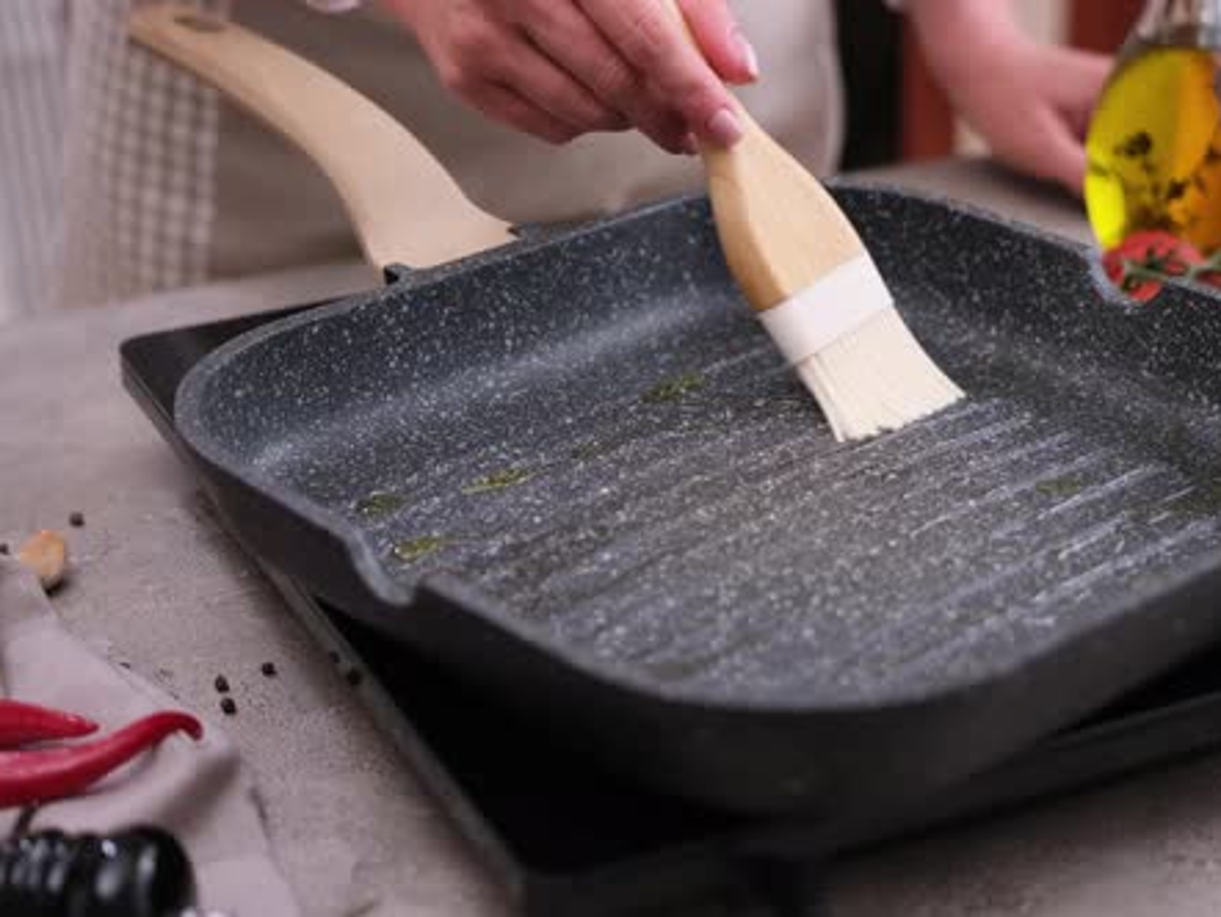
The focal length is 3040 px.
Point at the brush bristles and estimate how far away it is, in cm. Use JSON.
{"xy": [877, 379], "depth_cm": 90.1}
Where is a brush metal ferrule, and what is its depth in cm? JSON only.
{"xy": [827, 310], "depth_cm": 89.9}
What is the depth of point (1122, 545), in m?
0.82
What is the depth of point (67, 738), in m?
0.80
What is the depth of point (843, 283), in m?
0.90
